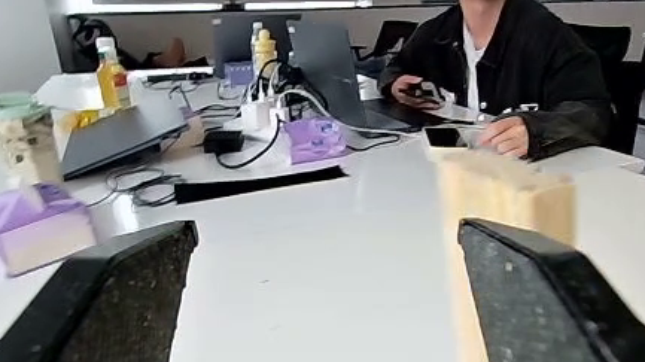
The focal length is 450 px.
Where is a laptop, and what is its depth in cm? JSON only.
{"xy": [319, 72], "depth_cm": 100.4}
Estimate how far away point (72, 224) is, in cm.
52.8
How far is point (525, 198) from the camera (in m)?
0.12
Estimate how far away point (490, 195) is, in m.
0.13
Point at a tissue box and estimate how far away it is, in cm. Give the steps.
Position in the image: (35, 225)
Opposite edges: (19, 189), (47, 265)
Size in the image = √((47 - 19)² + (265 - 189)²) = 81 px
True size ≈ 9.7 cm
Distance from the camera = focal length · true size / size in the image = 450 · 9.7 / 81 = 53.9 cm
